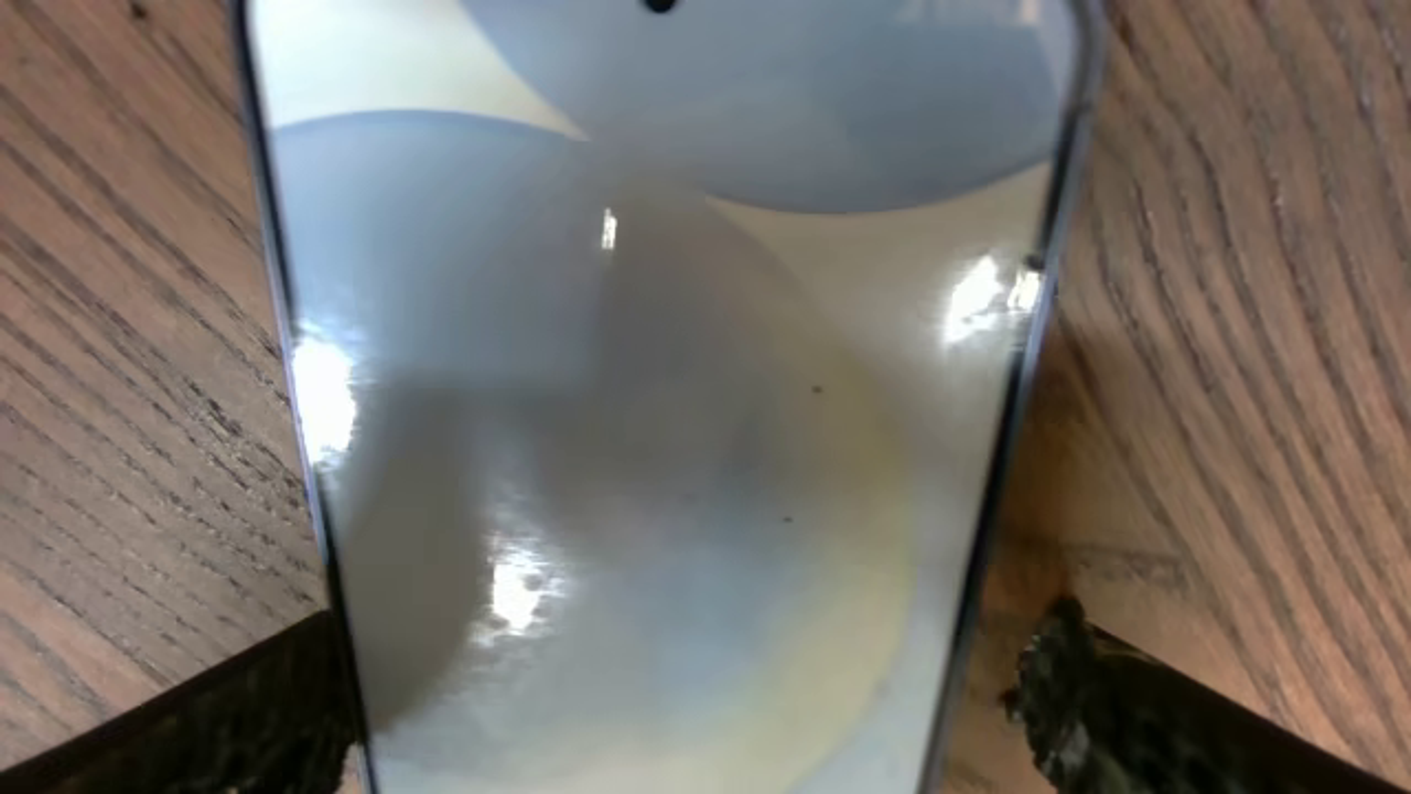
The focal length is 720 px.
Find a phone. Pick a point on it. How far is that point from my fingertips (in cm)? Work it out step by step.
Where the fingertips would meet: at (701, 651), depth ≈ 9.5 cm
Phone: at (664, 241), depth ≈ 7.9 cm
Forward = object depth − fingertip depth = 7.9 − 9.5 = -1.6 cm
Right of the fingertips ≈ -0.4 cm
Down from the fingertips ≈ -5.1 cm
Distance = √(forward² + right² + down²) = √((-1.6)² + (-0.4)² + (-5.1)²) = 5.4 cm
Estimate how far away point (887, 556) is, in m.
0.09
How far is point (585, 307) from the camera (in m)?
0.08
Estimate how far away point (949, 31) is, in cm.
7.1
